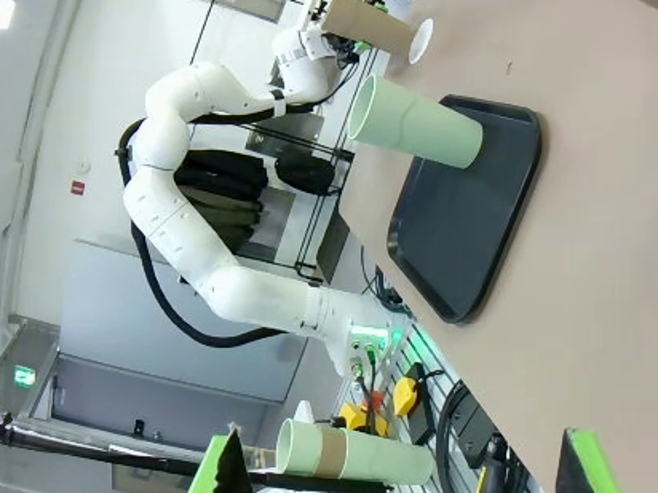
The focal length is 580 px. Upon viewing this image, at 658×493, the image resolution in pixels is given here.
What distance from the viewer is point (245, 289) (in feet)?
3.536

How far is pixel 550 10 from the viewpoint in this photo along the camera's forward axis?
0.633m

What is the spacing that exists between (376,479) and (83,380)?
4.540 meters

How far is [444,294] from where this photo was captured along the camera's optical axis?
707 millimetres

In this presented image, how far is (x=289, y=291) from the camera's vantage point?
3.720ft

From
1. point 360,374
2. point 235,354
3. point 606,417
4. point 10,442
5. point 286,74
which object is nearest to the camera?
point 606,417

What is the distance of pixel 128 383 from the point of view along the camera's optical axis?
4809 mm

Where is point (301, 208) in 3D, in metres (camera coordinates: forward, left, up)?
(4.767, 0.233, 0.317)

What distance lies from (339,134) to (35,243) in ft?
8.798

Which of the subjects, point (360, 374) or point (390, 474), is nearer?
point (390, 474)

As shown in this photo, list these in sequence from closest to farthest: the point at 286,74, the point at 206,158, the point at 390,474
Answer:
the point at 390,474 → the point at 286,74 → the point at 206,158

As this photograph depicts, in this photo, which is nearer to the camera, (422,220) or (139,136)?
(422,220)

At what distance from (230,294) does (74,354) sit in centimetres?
389.9

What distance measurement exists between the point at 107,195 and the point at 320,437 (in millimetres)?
4081

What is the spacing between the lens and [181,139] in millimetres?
1185

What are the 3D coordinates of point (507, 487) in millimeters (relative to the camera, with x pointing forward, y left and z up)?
(674, -226, -310)

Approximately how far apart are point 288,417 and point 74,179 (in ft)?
8.515

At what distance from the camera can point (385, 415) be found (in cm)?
110.9

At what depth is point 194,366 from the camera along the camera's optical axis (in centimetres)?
455.9

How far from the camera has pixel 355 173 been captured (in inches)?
49.57

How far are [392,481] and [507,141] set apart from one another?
0.563 meters

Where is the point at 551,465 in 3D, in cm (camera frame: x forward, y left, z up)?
(43.6, -18.6, -18.3)

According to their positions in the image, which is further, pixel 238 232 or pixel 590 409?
pixel 238 232
